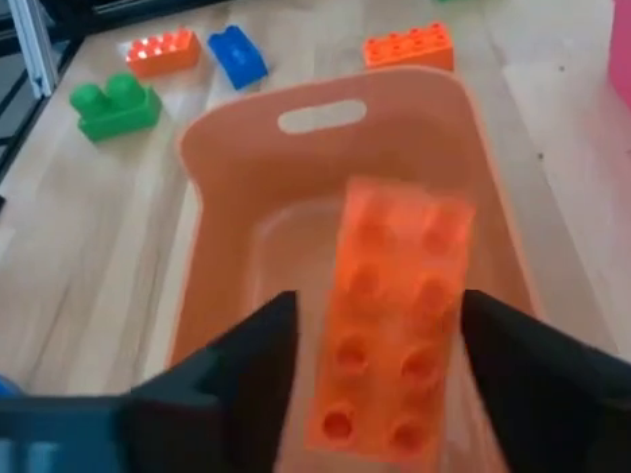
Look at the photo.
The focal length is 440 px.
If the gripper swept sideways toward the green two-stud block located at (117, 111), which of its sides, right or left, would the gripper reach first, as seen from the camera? right
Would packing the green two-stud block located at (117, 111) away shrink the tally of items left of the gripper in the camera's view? yes
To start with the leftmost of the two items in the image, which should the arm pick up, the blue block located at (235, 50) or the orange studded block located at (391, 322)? the blue block
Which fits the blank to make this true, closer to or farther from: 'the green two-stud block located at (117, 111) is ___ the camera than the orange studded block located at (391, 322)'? farther from
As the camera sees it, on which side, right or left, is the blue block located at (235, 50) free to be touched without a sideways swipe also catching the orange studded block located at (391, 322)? left
